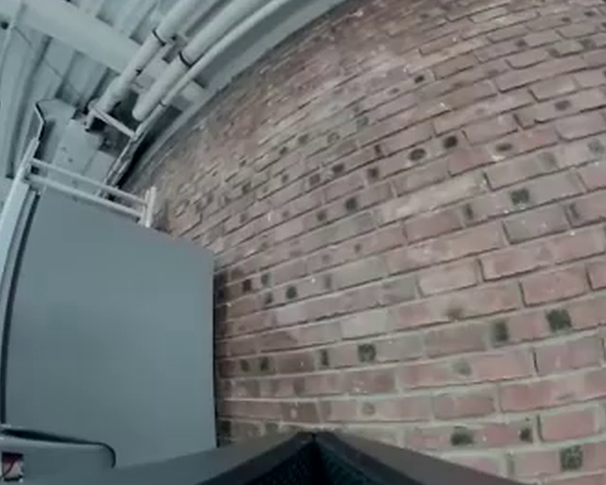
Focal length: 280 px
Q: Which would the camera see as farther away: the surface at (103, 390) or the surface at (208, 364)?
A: The surface at (208, 364).
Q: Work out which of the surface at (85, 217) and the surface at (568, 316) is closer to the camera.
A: The surface at (568, 316) is the nearer one.
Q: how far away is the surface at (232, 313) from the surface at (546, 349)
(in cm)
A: Best guess: 77.0 cm.
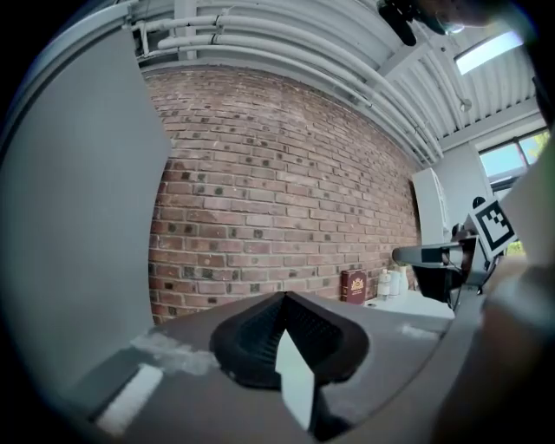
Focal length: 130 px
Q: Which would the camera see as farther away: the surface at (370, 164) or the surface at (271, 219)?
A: The surface at (370, 164).
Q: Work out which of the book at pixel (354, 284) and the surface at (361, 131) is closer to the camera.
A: The book at pixel (354, 284) is the nearer one.
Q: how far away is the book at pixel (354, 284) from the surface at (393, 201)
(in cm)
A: Best guess: 84.5 cm.
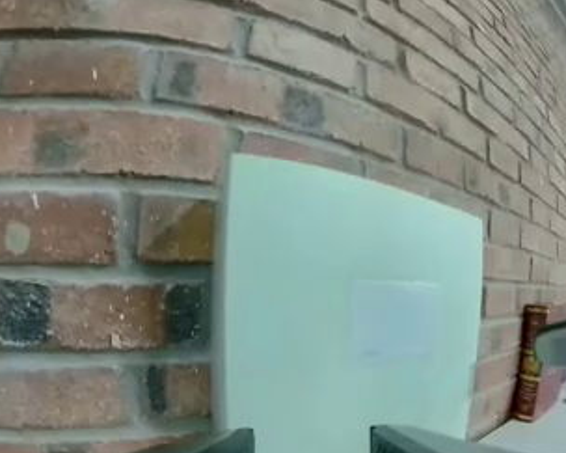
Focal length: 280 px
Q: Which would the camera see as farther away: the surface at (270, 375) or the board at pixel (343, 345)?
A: The board at pixel (343, 345).
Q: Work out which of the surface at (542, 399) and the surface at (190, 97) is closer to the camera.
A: The surface at (190, 97) is the nearer one.
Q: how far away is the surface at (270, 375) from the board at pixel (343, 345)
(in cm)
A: Best guess: 5.4 cm.
